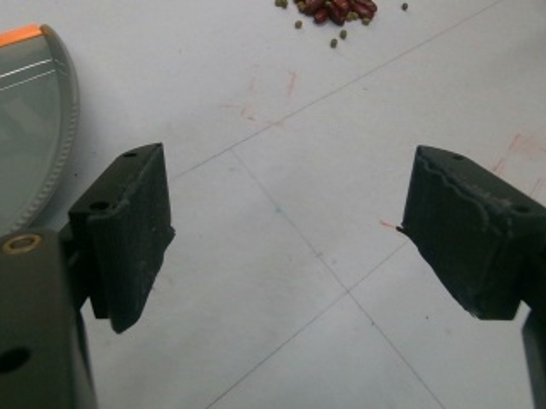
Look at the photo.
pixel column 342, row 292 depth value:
17 centimeters
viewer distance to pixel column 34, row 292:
6 centimeters
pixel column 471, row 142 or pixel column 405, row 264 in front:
Pixel column 405, row 264
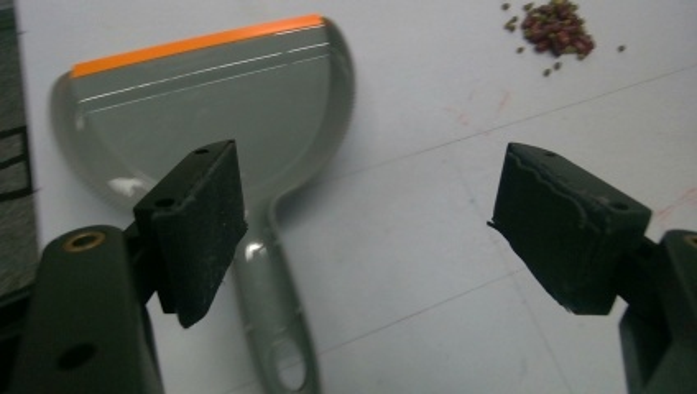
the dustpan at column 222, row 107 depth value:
24 centimeters
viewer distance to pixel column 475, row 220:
22 centimeters
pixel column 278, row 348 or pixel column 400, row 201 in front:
Pixel column 278, row 348
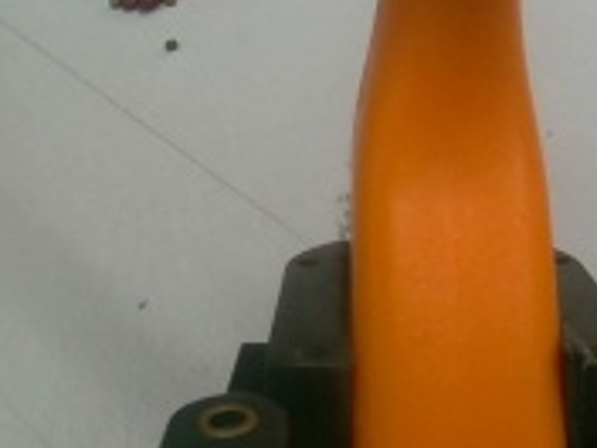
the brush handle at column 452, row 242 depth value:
8 centimeters
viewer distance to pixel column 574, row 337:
8 centimeters
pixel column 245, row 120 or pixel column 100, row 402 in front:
Pixel column 100, row 402
